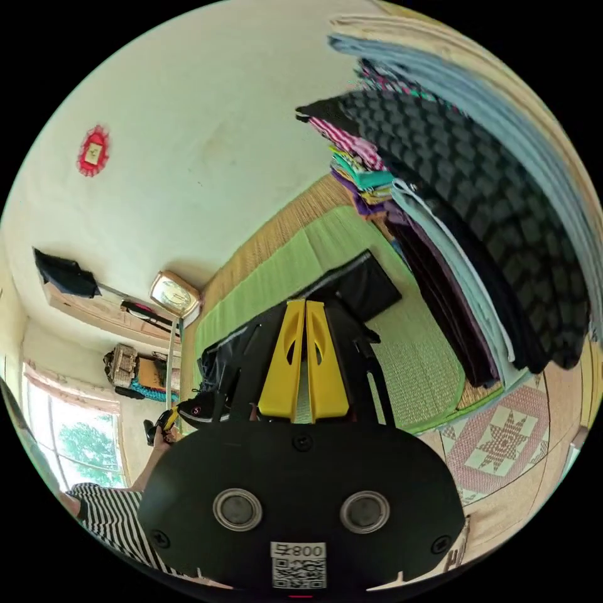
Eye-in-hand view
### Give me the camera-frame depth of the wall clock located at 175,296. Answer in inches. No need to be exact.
35 inches

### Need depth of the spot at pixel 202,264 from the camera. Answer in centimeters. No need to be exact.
82 centimeters

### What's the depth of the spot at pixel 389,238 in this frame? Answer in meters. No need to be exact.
0.37 meters

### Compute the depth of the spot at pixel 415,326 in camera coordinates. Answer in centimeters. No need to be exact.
28 centimeters

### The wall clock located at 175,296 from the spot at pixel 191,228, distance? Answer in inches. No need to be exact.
18 inches

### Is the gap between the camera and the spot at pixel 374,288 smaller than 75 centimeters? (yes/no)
yes

